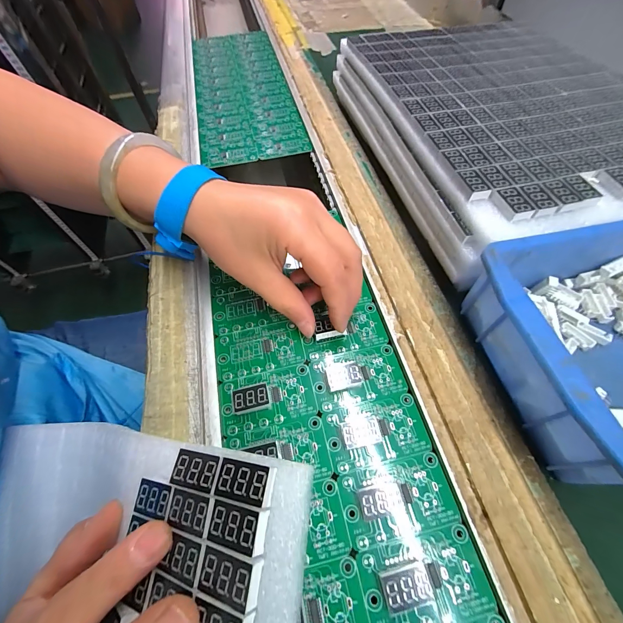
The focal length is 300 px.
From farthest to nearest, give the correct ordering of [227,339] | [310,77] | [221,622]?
[310,77] → [227,339] → [221,622]

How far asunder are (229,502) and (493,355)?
0.573ft

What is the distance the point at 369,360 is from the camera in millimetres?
216

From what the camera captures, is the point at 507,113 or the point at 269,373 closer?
the point at 269,373

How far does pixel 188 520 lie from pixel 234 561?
0.028 m

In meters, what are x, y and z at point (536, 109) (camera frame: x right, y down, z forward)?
(0.588, -0.527, 0.796)

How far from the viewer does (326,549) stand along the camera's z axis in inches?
6.39

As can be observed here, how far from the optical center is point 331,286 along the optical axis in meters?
0.185

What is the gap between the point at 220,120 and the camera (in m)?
0.393

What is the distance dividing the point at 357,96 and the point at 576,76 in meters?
0.804

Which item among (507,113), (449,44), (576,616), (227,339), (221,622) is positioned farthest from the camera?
(507,113)

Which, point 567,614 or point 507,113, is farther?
point 507,113

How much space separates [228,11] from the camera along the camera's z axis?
1056 mm

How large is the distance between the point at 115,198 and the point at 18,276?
1.081 meters

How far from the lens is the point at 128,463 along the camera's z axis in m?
0.167

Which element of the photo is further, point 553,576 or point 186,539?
point 553,576

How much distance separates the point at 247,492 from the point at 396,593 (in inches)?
3.83

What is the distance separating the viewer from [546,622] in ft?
0.455

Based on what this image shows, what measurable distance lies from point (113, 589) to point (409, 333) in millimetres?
198

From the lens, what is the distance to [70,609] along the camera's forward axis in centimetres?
11.6

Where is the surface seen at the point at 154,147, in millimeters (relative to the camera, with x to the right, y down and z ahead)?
(-113, -118, 219)

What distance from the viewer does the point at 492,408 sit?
0.186m

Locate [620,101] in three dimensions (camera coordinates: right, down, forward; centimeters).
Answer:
(81.7, -55.7, 80.6)
